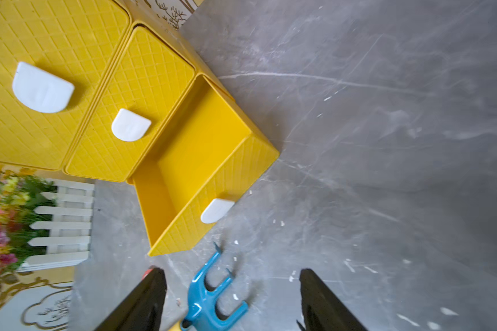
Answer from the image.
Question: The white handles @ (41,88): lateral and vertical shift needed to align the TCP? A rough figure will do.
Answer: left 16cm / up 7cm

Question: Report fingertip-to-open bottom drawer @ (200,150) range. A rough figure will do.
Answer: 23cm

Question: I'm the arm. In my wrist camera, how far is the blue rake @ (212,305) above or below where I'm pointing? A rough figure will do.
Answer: down 15cm

